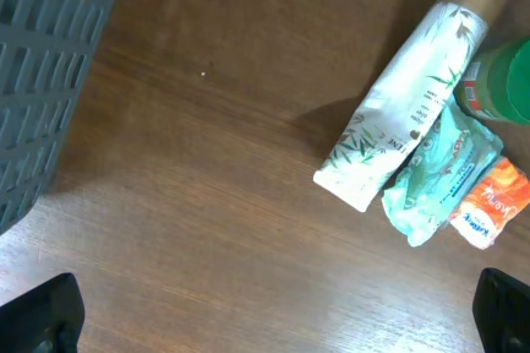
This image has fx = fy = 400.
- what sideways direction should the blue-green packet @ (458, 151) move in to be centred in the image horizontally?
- Left.
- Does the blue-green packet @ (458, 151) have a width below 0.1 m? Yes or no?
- Yes.
